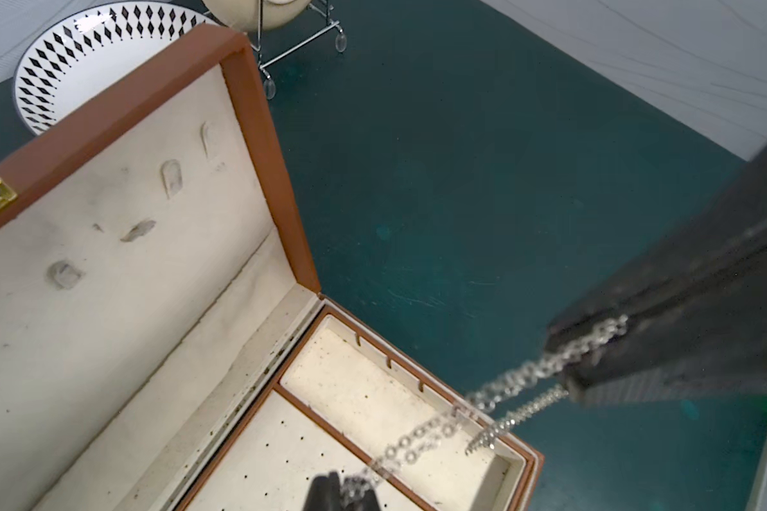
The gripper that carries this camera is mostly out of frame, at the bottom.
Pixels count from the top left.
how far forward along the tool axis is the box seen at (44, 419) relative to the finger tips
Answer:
~6.6 cm.
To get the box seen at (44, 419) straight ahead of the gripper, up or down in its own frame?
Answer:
Down.
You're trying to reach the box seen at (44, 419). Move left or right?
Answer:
Left.
